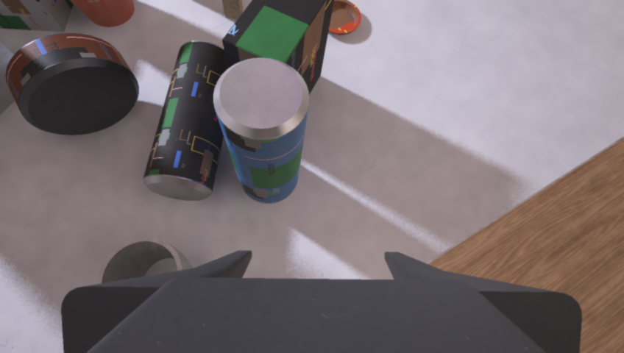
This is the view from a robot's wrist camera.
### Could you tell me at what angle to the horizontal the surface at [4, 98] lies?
around 90°

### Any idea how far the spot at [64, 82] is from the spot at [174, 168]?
around 10.0 cm

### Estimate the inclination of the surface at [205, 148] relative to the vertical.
around 41°

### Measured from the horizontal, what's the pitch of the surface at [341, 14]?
around 0°

